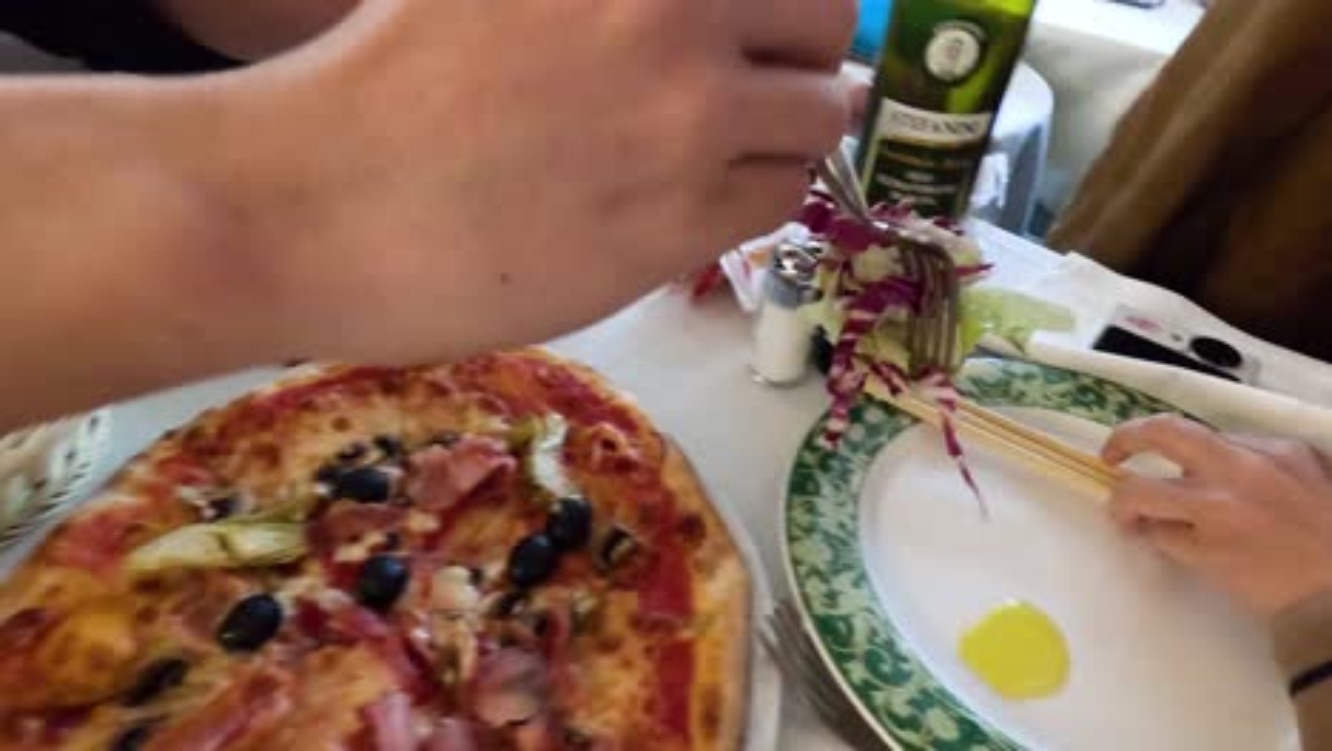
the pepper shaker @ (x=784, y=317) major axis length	7.5 centimeters.
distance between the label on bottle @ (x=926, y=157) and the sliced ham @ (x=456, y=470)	35.3 centimeters.
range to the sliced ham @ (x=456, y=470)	95.5 centimeters.
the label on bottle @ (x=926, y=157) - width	6.6 centimeters.
